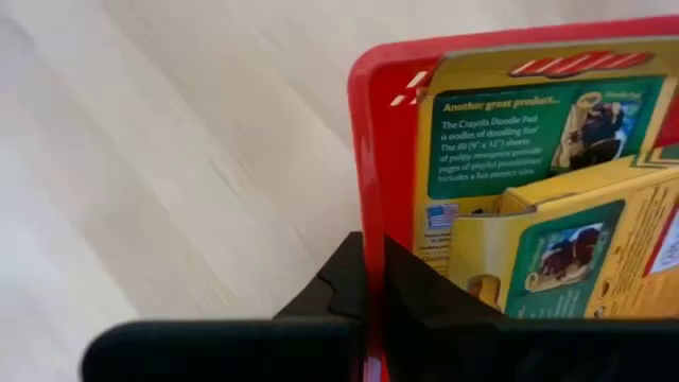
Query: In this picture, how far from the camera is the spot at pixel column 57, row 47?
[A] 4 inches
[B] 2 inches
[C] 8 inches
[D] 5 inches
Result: C
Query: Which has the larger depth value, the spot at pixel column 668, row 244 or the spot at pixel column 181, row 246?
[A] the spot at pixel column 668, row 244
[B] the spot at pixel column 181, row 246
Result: B
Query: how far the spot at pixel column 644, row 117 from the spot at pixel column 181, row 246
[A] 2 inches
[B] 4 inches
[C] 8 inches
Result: C
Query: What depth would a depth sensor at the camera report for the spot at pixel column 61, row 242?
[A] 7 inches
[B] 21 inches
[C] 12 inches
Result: A
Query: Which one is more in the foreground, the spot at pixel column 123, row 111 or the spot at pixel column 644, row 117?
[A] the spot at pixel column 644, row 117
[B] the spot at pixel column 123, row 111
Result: A
